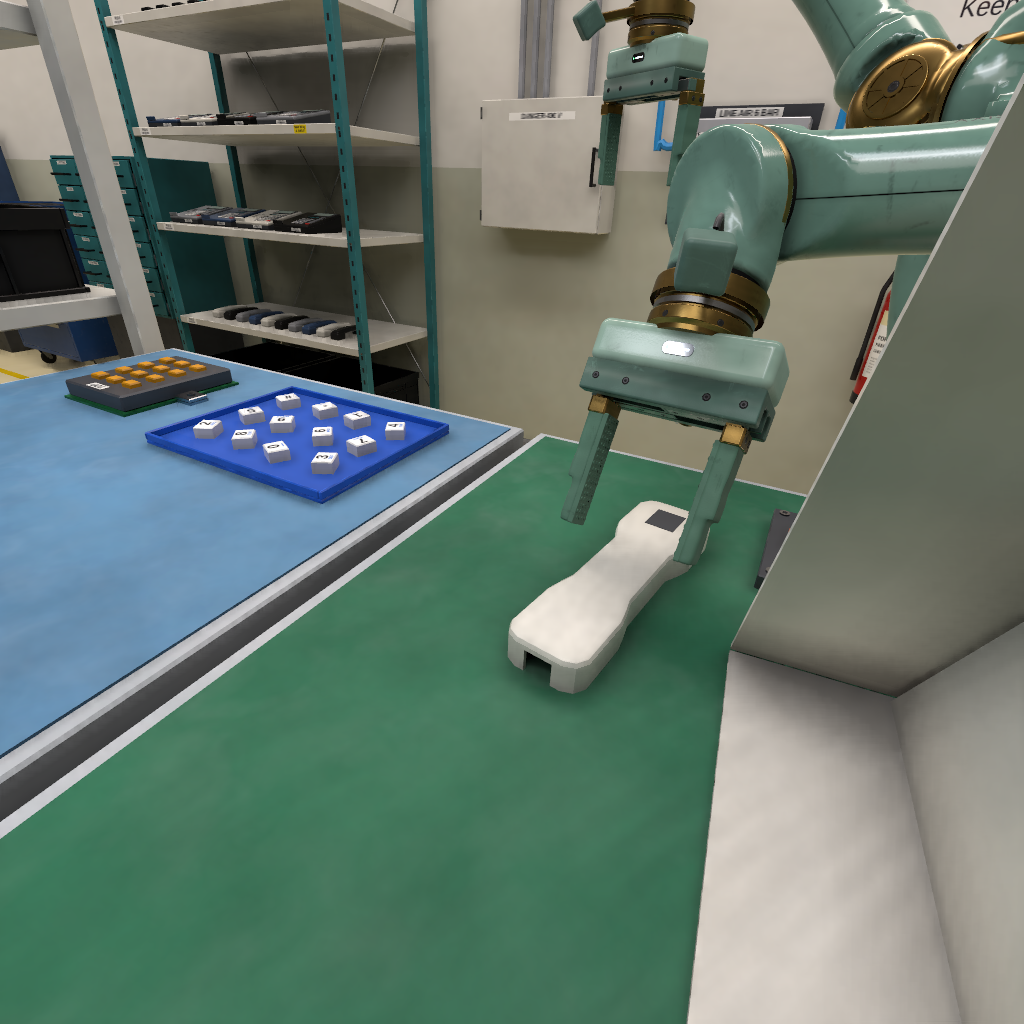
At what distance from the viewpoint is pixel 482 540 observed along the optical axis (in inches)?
16.69

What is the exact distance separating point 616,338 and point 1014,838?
0.940 ft

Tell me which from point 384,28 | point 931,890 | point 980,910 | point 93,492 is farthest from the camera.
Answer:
point 384,28

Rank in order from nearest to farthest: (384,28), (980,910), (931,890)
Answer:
(980,910), (931,890), (384,28)

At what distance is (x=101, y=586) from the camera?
1.181ft

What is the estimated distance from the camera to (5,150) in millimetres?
3641

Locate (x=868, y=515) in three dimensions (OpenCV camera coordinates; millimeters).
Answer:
(120, 1, 185)

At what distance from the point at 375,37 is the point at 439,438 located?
237.2 cm

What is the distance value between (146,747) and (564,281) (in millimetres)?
2267

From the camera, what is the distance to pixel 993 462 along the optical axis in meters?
0.150

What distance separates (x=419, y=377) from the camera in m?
2.796

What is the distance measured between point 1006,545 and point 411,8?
2.742 metres

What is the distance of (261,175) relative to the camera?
2.731 m

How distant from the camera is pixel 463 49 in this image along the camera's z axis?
2045mm

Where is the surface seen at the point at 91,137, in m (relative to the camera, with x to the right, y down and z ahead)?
(-0.591, -0.526, 0.773)

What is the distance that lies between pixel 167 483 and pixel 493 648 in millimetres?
352

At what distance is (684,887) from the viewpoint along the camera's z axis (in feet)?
0.703

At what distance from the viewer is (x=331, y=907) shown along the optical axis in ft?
0.670

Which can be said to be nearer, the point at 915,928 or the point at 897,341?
the point at 897,341

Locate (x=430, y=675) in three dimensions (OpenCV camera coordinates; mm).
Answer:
(-45, 90, 304)

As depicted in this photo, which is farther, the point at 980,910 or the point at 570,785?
the point at 570,785

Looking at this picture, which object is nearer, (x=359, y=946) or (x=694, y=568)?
(x=359, y=946)

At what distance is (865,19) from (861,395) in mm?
757
